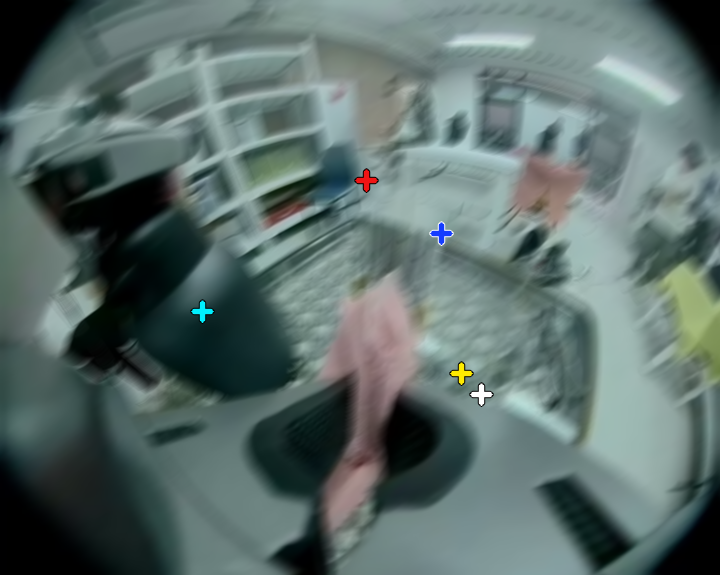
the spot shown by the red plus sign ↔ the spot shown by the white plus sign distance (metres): 2.917
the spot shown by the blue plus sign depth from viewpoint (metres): 1.583
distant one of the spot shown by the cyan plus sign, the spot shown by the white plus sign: spot shown by the white plus sign
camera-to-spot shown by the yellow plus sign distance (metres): 0.194
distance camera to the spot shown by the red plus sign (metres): 2.482
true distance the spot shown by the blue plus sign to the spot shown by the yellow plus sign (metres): 1.665
